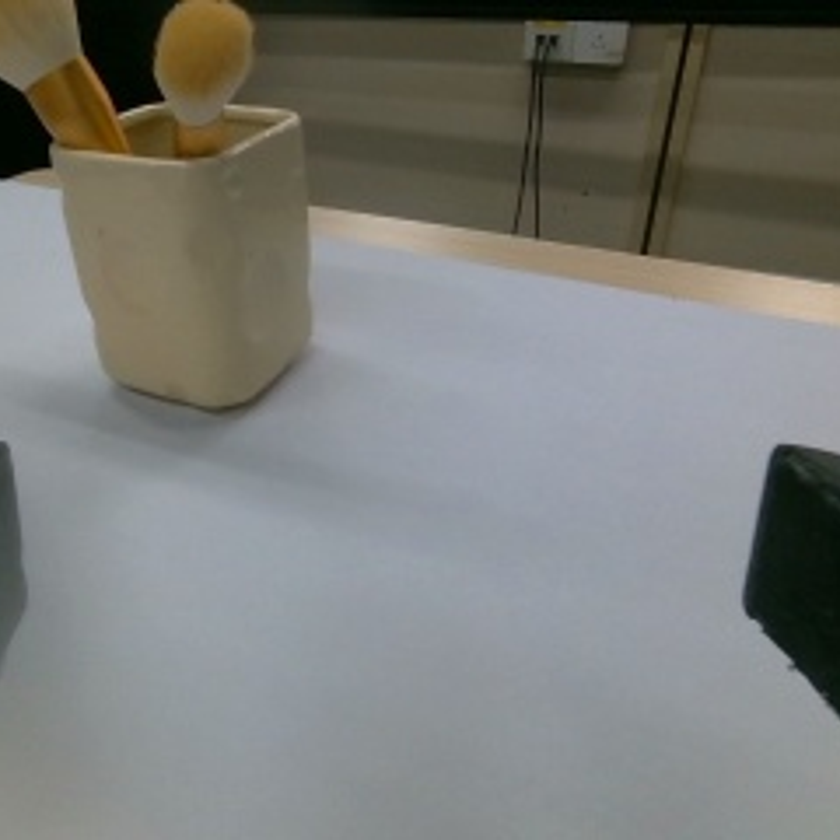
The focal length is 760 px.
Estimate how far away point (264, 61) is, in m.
1.565
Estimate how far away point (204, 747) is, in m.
0.198
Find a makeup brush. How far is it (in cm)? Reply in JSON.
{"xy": [204, 43], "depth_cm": 23.2}
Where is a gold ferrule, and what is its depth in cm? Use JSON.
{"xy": [64, 96], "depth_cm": 27.6}
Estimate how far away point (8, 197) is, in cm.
58.9
